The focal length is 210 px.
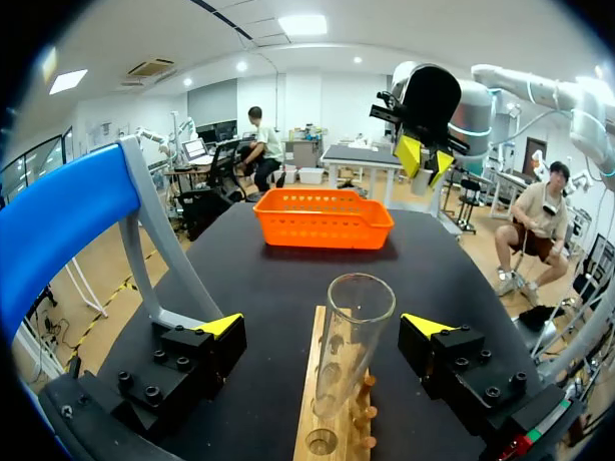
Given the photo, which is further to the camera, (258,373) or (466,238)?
(466,238)

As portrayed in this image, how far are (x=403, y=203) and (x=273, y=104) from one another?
399.2cm

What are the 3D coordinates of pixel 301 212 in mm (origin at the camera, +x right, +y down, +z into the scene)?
(-11, -34, 413)

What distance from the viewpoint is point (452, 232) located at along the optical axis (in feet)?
6.257

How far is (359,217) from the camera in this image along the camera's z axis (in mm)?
404

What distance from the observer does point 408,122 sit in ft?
0.707

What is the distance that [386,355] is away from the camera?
0.754ft

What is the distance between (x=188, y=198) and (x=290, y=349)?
1.723 meters

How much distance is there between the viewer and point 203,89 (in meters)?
4.446

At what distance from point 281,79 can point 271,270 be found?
5.428m

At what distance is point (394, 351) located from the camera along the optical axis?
0.234m

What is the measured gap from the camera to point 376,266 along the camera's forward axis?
403mm

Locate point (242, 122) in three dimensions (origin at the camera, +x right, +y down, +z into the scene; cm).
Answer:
(-170.4, -279.9, 484.5)

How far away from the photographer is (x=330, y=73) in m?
4.039

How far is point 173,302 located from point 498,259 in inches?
105.08

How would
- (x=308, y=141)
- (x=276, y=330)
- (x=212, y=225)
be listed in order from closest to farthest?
(x=276, y=330) → (x=212, y=225) → (x=308, y=141)

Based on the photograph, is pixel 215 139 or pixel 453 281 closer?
pixel 453 281

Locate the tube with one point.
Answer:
(350, 340)
